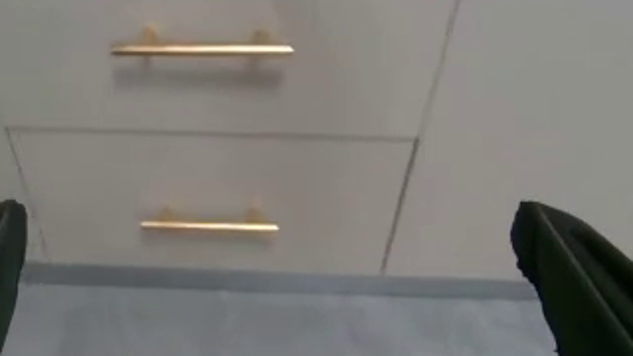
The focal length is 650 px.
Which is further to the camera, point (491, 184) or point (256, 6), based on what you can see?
point (491, 184)

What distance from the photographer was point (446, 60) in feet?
1.988

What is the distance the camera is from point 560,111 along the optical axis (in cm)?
66.1

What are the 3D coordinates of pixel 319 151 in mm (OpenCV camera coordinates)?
(1, -27, 679)

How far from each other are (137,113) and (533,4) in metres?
0.362

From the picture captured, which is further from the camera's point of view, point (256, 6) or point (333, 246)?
point (333, 246)

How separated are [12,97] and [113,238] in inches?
9.10

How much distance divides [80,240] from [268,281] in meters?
0.248

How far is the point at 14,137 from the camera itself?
636 mm

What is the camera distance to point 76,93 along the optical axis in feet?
1.974

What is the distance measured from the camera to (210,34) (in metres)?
0.566

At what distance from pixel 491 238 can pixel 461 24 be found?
0.313 m

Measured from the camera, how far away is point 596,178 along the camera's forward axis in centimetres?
73.6

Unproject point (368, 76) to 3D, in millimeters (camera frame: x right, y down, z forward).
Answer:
(45, -92, 613)

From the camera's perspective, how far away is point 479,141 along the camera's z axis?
0.683 m

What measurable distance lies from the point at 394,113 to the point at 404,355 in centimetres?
31.5

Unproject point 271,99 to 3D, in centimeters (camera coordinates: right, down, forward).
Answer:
(-4.4, -7.4, 62.4)

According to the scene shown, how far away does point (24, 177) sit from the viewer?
26.70 inches

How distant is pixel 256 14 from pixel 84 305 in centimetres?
45.7

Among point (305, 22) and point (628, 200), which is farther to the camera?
point (628, 200)

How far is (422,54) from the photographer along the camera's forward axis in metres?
0.599
